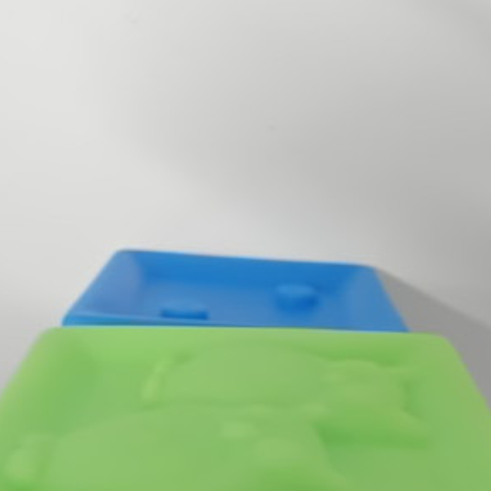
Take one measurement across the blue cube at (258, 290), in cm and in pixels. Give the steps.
Actual size ≈ 5.3 cm
Edges: (89, 287), (386, 293)
Size in the image = √((386 - 89)² + (293 - 287)²) = 297 px
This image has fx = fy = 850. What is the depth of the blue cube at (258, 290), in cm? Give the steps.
Depth = focal length · actual size / size in the image = 850 · 5.3 / 297 = 15.2 cm
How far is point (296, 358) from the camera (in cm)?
10.0
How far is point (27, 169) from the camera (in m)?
0.168
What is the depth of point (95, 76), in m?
0.163
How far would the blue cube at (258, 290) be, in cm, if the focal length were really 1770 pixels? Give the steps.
Depth = focal length · actual size / size in the image = 1770 · 5.3 / 297 = 31.6 cm
